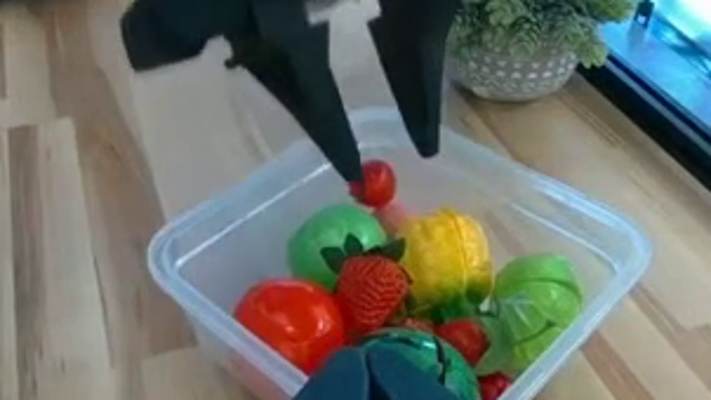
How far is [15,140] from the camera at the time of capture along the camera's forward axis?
1.651ft

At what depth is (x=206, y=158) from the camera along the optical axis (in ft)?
1.616

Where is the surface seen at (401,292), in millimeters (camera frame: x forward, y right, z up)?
(357, 20, -43)

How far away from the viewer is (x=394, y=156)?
0.486 metres

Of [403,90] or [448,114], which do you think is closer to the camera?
[403,90]

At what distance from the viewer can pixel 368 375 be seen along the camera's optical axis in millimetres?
93

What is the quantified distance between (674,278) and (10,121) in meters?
0.433

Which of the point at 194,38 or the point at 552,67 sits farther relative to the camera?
the point at 552,67

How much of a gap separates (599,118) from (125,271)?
0.331 m

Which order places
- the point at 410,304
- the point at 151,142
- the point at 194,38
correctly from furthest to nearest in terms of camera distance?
the point at 151,142
the point at 410,304
the point at 194,38

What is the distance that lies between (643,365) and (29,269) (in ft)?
1.061

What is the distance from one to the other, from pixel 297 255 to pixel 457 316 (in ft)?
0.275

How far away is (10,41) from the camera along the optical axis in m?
0.609

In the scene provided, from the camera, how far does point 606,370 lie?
37.3 cm

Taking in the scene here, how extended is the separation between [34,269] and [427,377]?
36.9 cm

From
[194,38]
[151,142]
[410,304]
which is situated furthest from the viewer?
[151,142]

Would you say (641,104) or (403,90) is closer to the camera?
(403,90)

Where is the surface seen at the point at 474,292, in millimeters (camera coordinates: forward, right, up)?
(367, 55, -44)

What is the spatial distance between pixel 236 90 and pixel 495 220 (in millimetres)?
216

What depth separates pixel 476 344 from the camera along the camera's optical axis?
0.343m

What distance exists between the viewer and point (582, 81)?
1.898 ft

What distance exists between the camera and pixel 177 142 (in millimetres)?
506

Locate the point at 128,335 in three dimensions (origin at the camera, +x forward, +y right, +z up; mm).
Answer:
(378, -115, -69)
